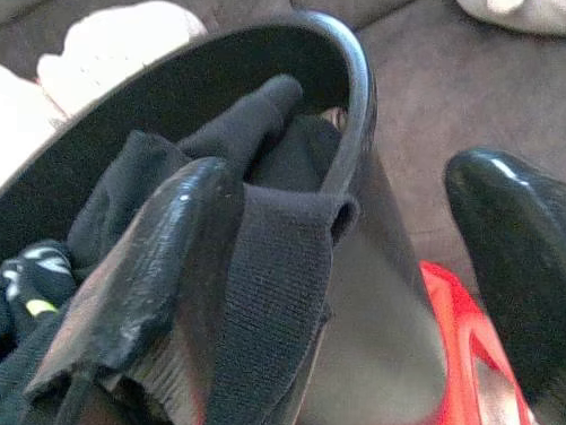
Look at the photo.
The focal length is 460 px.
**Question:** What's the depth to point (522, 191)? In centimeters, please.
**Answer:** About 7.3 cm

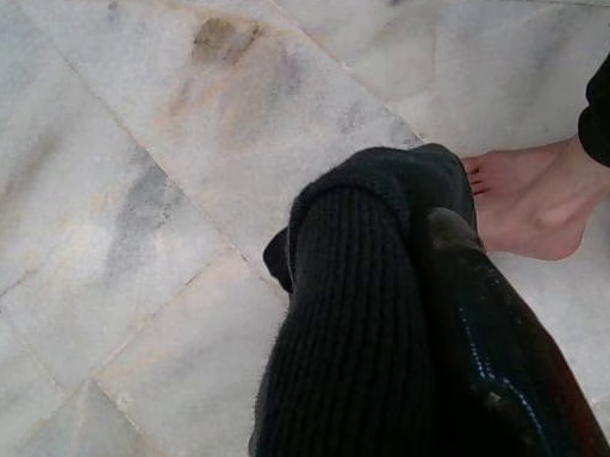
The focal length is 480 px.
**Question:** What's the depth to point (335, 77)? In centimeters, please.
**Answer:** About 75.6 cm

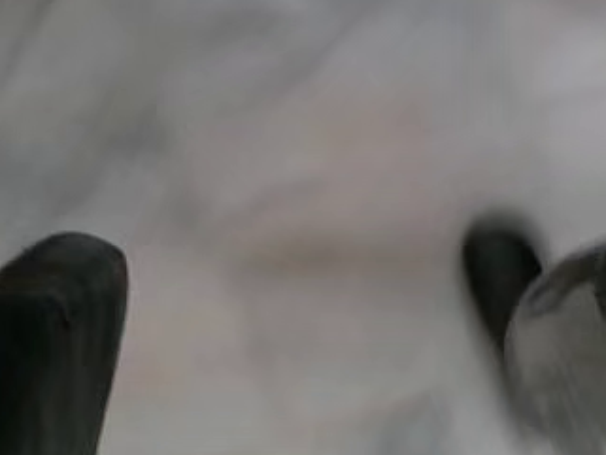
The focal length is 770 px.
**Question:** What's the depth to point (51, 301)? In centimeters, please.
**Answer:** About 7.6 cm

